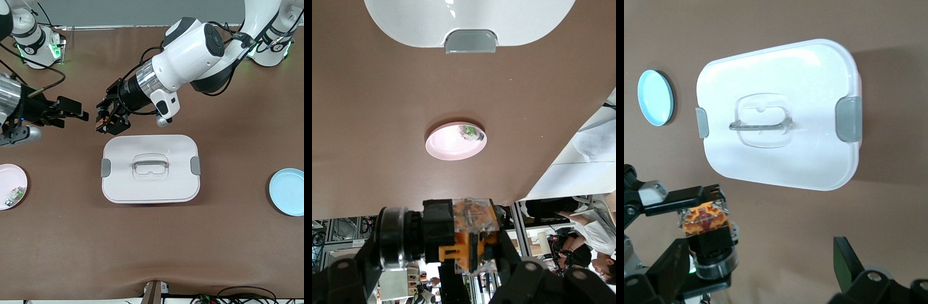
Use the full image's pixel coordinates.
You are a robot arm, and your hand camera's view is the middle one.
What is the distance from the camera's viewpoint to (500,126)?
717 millimetres

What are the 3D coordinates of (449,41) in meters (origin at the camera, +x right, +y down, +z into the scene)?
(-0.017, -0.134, 0.296)

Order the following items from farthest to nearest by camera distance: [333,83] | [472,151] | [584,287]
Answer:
[472,151] → [333,83] → [584,287]

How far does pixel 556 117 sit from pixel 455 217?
25.96 inches

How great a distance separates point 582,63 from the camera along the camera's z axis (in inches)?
22.06

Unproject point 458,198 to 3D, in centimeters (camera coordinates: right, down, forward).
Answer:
(-2.6, 21.3, 113.9)

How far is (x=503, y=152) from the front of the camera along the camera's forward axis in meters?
0.85

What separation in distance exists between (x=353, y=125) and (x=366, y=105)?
0.08 metres

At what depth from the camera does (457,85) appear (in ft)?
1.84

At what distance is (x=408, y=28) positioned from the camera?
0.28m

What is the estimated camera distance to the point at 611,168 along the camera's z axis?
1102 mm

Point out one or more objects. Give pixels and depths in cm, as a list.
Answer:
- switch (473, 222): 13.2 cm

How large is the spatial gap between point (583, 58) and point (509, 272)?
561 mm

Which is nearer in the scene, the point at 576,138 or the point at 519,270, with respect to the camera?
the point at 519,270

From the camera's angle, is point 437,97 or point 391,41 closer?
point 391,41

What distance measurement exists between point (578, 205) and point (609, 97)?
1.72m

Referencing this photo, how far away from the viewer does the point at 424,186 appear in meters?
0.98

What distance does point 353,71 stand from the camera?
484mm
